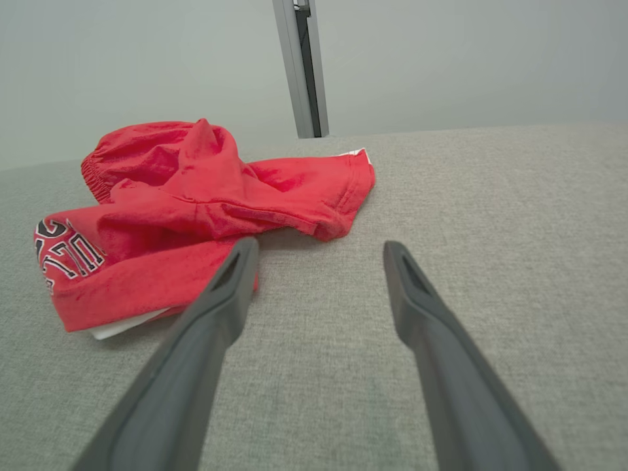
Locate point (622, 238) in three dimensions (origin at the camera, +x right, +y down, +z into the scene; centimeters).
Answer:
(19.5, 0.2, 18.9)

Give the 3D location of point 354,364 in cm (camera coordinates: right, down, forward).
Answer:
(1.9, 6.2, 15.4)

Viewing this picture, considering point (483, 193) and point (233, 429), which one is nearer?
point (233, 429)

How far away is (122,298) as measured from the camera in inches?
6.54

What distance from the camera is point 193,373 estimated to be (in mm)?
65

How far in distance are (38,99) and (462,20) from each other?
3.006 ft

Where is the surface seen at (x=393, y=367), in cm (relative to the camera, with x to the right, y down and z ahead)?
(3.7, 6.2, 15.0)

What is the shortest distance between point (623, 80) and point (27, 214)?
92.5 cm

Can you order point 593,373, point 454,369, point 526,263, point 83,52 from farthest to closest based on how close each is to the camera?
1. point 83,52
2. point 526,263
3. point 593,373
4. point 454,369

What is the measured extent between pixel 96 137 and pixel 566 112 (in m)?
1.02

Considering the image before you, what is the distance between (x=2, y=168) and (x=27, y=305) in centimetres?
96.1

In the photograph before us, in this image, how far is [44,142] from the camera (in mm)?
799

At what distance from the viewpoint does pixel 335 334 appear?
0.17 meters

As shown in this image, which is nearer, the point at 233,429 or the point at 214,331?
the point at 214,331

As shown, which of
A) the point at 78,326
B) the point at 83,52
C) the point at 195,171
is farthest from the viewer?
the point at 83,52

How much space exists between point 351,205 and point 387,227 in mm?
30

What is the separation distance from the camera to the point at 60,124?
761 millimetres

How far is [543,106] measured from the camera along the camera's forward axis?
584 mm

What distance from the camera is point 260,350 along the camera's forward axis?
0.17m

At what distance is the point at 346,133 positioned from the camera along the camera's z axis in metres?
0.68

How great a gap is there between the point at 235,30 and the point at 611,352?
27.11 inches

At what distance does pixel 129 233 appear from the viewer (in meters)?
0.18
